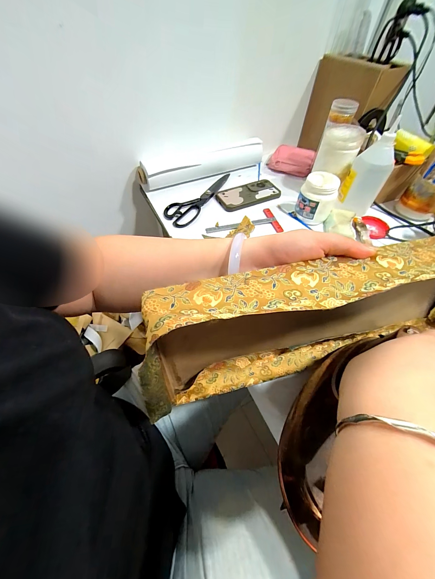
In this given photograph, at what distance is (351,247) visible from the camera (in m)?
0.244

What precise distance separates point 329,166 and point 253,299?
0.484m

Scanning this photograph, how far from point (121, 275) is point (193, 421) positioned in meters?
0.317

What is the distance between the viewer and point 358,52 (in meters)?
0.609

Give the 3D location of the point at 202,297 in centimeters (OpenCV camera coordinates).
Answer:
(-1.4, 0.7, 21.4)

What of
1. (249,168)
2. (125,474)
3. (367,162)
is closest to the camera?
(125,474)

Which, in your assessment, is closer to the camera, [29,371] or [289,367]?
[29,371]

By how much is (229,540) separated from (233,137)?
1000 mm

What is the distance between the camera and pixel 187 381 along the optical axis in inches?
12.65

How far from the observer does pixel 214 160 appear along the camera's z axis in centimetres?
65.4

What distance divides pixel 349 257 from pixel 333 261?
0.019 meters

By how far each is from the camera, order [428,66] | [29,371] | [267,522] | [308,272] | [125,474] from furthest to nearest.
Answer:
1. [428,66]
2. [267,522]
3. [125,474]
4. [308,272]
5. [29,371]

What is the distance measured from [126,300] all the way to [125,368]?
0.883ft

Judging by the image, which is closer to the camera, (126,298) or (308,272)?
(308,272)

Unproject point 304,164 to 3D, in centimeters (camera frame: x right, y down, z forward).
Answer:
(25.2, -36.3, 67.3)

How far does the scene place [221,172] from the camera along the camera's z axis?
67.5cm

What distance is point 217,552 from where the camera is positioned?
30.9 centimetres

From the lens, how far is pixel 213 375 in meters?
0.319

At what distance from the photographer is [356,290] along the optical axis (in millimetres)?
216

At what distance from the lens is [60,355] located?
0.679 feet

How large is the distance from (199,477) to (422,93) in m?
1.473

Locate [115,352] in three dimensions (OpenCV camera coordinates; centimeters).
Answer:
(-23.9, 14.9, 54.7)

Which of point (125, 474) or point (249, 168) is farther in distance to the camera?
point (249, 168)
